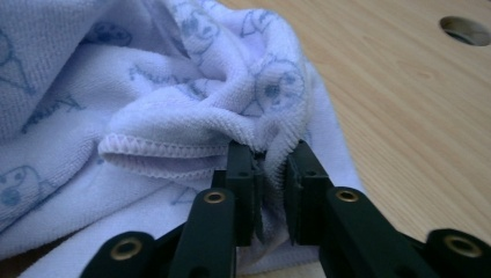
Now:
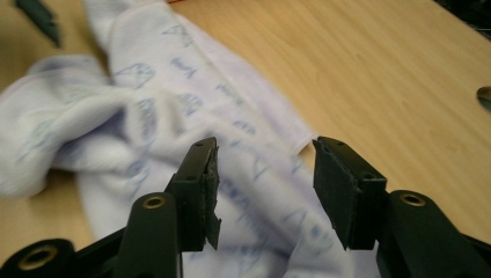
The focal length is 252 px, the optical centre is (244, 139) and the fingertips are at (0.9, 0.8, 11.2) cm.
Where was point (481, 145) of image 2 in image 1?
[454, 69]
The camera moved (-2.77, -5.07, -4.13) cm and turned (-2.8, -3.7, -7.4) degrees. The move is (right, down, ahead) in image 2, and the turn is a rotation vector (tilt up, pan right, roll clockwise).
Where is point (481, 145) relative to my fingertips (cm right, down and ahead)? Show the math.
Same point in image 1: (454, 69)
Lens distortion: small
With the camera's turn undone = (454, 69) rotated by (2.8, 3.7, 7.4) degrees = (495, 82)
Disparity in y = 82 - 145 = -63 px
Pixels from centre = 82 - 139 = -57 px
Depth = (focal length × move down - pixels from centre × move ahead) / disparity = (252 × (-5.07) - (-57) × (-4.13)) / (-63) = (-1277.64 - 235.41) / (-63) = -1513.05 / (-63) = 24.0 cm
Right of the camera ≈ 22.8 cm
Down from the camera ≈ 0.5 cm
From the fingertips = (right, down, depth) - fingertips = (22.8, 0.5, 24.0) - (0.9, 0.8, 11.2) = (21.9, -0.3, 12.8) cm
Would closing now pinch that exact spot? no
